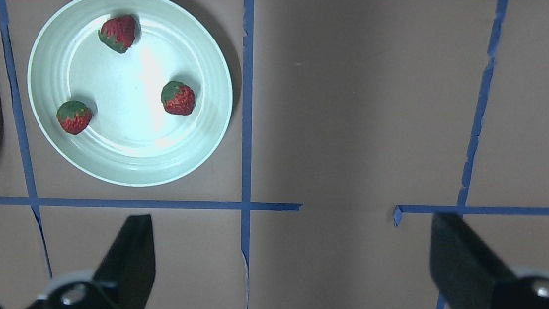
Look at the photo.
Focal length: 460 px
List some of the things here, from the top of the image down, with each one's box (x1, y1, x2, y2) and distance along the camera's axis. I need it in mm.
- red strawberry: [98, 15, 135, 53], 414 mm
- red strawberry: [161, 81, 196, 116], 432 mm
- red strawberry: [56, 100, 93, 135], 444 mm

